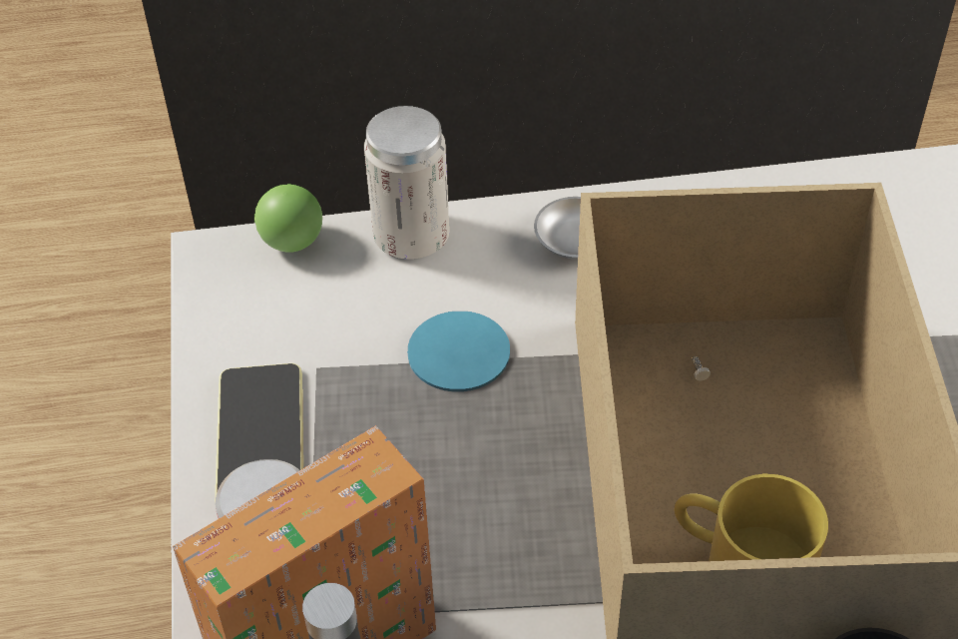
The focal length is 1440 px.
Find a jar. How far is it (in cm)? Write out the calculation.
Pixel: (407, 182)
Opposite edges: (400, 106), (415, 258)
Span in pixels = sqrt((415 - 400)**2 + (258 - 106)**2) = 153 px
Actual span ~ 15.2 cm
Depth = focal length * actual span / span in pixels = 1440 * 15.2 / 153 = 143.1 cm
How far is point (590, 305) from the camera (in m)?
1.192
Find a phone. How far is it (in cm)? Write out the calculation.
Pixel: (258, 416)
Opposite edges: (218, 432), (302, 432)
Span in pixels = 302 - 218 = 84 px
Actual span ~ 7.6 cm
Depth = focal length * actual span / span in pixels = 1440 * 7.6 / 84 = 130.3 cm
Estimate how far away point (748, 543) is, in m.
1.199
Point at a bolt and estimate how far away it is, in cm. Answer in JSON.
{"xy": [700, 370], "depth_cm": 131.1}
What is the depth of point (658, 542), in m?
1.206
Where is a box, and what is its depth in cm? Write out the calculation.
Pixel: (315, 542)
Opposite edges: (174, 550), (427, 529)
Span in pixels = sqrt((427 - 174)**2 + (550 - 529)**2) = 254 px
Actual span ~ 18.4 cm
Depth = focal length * actual span / span in pixels = 1440 * 18.4 / 254 = 104.3 cm
